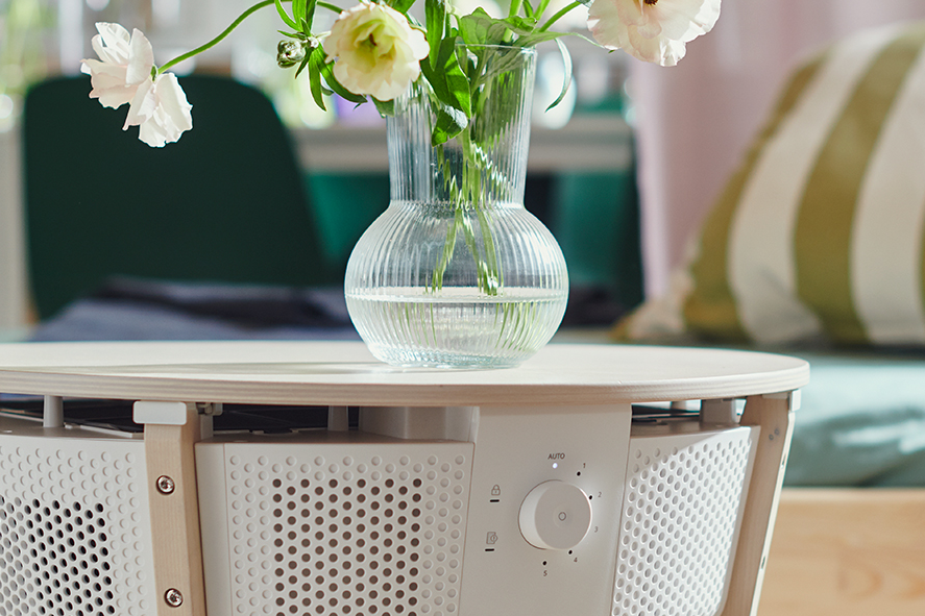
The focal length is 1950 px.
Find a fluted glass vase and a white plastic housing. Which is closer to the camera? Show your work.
Fluted glass vase: at (459, 235), depth ≈ 112.5 cm
White plastic housing: at (344, 541), depth ≈ 99.5 cm
Compare the depths: 99.5 < 112.5
Answer: white plastic housing
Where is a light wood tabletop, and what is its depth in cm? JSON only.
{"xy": [334, 374], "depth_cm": 103.4}
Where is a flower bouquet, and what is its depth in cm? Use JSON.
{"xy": [430, 82], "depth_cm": 111.2}
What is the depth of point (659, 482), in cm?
104.1
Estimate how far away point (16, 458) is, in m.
1.03
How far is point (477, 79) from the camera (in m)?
1.12
